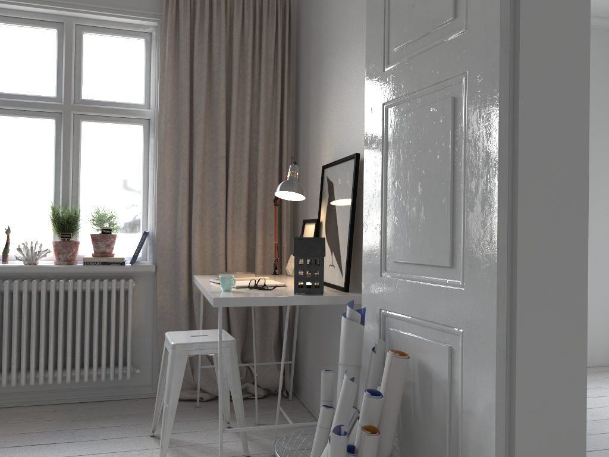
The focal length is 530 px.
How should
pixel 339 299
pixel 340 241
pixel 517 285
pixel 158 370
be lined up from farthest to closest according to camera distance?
pixel 158 370
pixel 340 241
pixel 339 299
pixel 517 285

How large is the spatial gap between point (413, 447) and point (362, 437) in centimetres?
23

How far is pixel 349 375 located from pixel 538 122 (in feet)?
3.24

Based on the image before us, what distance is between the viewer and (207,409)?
3075 millimetres

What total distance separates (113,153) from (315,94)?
134 cm

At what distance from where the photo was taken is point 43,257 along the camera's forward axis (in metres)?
3.12

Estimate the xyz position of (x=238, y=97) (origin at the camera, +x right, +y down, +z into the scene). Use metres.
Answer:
(-0.42, -0.82, 3.38)

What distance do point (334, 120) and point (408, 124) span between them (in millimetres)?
1106

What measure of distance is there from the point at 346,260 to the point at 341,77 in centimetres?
98

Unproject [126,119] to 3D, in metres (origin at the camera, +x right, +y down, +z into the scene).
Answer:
(-1.13, -0.68, 3.36)

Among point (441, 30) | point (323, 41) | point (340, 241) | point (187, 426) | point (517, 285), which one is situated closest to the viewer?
point (517, 285)

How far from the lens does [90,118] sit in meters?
3.30

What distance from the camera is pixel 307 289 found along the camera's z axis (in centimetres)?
220

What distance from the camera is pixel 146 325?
10.8 ft

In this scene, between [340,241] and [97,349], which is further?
[97,349]

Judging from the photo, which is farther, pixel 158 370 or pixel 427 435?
pixel 158 370

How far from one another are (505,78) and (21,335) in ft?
9.34

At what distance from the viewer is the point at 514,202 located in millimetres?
1375

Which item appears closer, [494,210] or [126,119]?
[494,210]

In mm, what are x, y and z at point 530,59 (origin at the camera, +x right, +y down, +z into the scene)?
(591, -436, 1378)

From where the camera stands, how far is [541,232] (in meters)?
1.38

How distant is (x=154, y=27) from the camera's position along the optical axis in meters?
3.39

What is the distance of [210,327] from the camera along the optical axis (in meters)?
3.25
